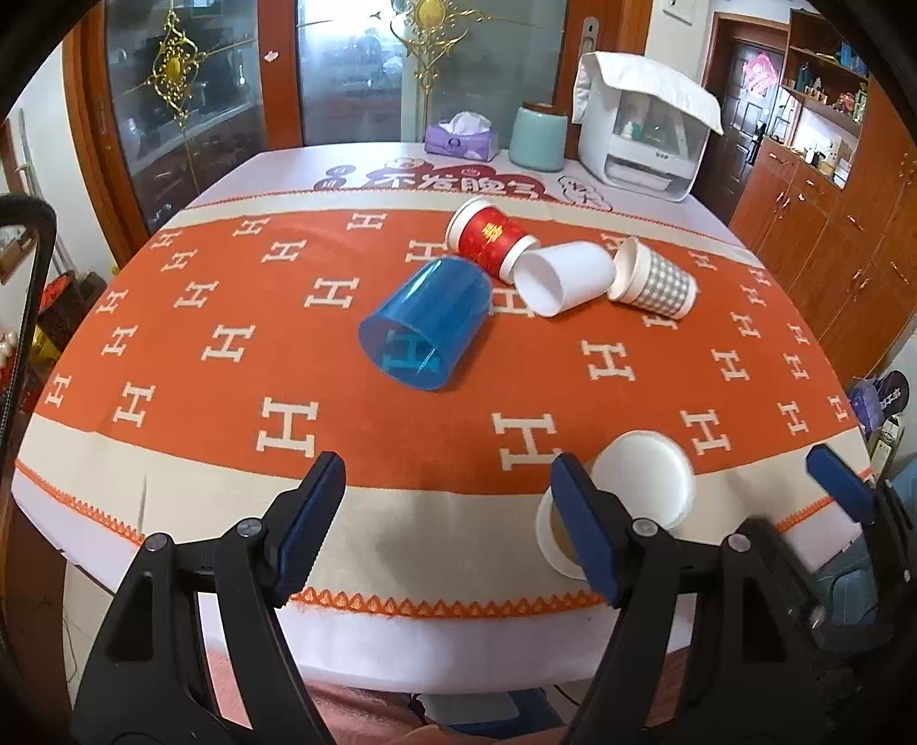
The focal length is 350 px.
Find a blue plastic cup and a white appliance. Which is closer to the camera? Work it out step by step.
Blue plastic cup: at (408, 355), depth ≈ 28.1 cm
White appliance: at (647, 120), depth ≈ 50.9 cm
Comparison: 28.1 < 50.9
Closer: blue plastic cup
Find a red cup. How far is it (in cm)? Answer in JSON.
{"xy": [482, 234], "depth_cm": 32.9}
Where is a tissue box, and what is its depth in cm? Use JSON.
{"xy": [479, 146], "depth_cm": 60.5}
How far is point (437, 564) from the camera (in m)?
0.186
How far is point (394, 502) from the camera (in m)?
0.210
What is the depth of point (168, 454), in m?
0.206
